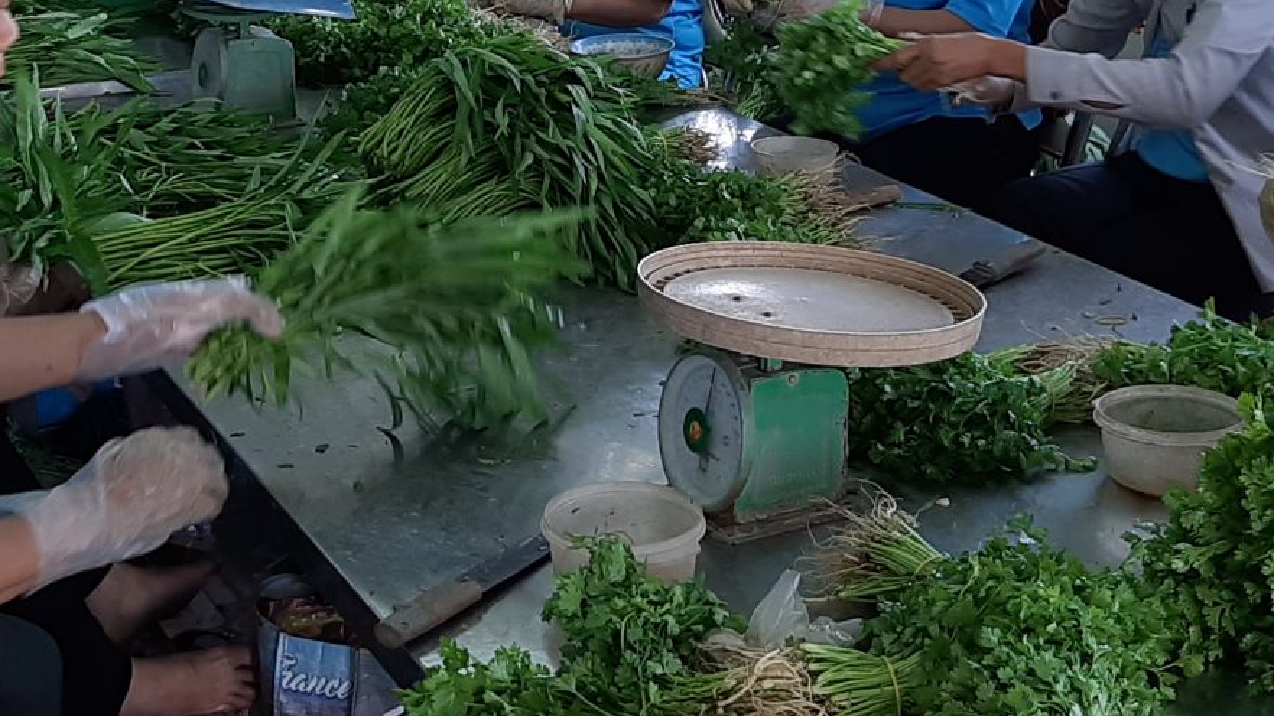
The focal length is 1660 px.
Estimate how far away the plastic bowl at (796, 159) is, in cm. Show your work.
Edge pixels: (750, 153), (841, 158)
Physical size: about 16.0 cm
Size in pixels = sqrt((841 - 750)^2 + (158 - 153)^2) = 91 px
Depth = focal length * physical size / size in pixels = 1660 * 16.0 / 91 = 291.9 cm
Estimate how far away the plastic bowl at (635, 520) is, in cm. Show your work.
Edge pixels: (540, 522), (705, 534)
Physical size: about 17.7 cm
Size in pixels = sqrt((705 - 540)^2 + (534 - 522)^2) = 165 px
Depth = focal length * physical size / size in pixels = 1660 * 17.7 / 165 = 178.1 cm
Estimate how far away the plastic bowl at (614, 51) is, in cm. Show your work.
Edge pixels: (570, 40), (667, 63)
Physical size: about 20.3 cm
Size in pixels = sqrt((667 - 570)^2 + (63 - 40)^2) = 100 px
Depth = focal length * physical size / size in pixels = 1660 * 20.3 / 100 = 337.0 cm
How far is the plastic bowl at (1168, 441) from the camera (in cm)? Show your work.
Edge pixels: (1092, 418), (1243, 418)
Physical size: about 17.0 cm
Size in pixels = 1243 - 1092 = 151 px
Depth = focal length * physical size / size in pixels = 1660 * 17.0 / 151 = 186.9 cm
